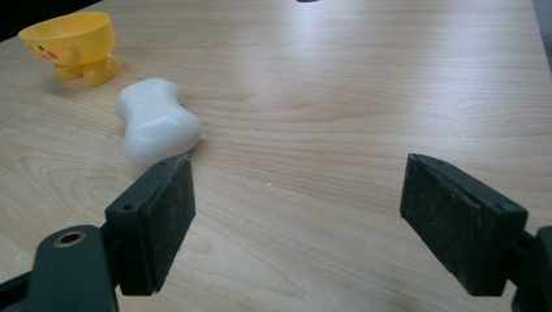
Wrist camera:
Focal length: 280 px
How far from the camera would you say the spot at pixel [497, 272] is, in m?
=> 0.064 m
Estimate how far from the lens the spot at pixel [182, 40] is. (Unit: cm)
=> 37.5 cm
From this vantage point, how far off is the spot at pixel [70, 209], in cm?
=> 17.7 cm
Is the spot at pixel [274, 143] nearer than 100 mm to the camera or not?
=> No
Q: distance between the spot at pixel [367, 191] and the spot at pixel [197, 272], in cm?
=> 9.4 cm
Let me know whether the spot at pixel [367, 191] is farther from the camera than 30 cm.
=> No
